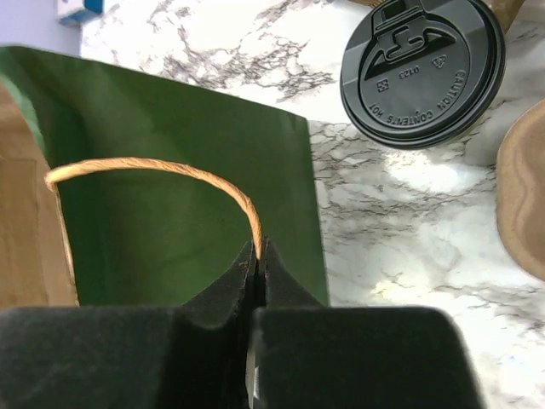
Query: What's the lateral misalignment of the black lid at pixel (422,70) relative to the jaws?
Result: right by 88 millimeters
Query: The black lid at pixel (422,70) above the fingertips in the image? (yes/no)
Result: yes
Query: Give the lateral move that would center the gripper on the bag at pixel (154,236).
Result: left by 59 millimeters
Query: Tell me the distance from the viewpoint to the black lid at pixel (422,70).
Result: ~182 millimeters
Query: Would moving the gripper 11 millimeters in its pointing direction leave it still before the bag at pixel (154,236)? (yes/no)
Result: yes
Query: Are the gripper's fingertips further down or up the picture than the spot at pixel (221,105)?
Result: down
